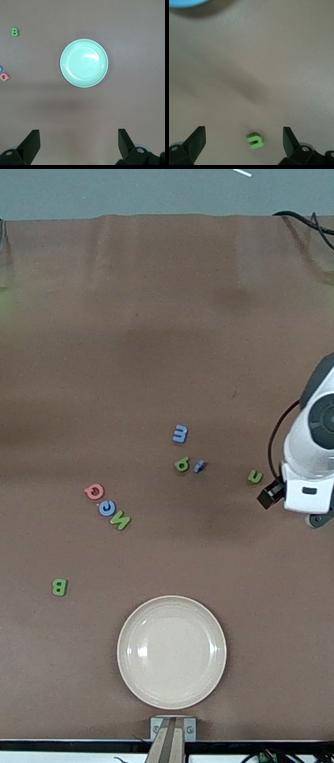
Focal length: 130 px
(1) I'd like the distance from the camera to the mint plate at pixel [84, 63].
Solution: 0.567 m.
(2) I'd like the distance from the camera to the surface at [146, 62].
Solution: 0.548 m.
(3) I'd like the distance from the camera to the surface at [99, 101].
Solution: 0.588 m.
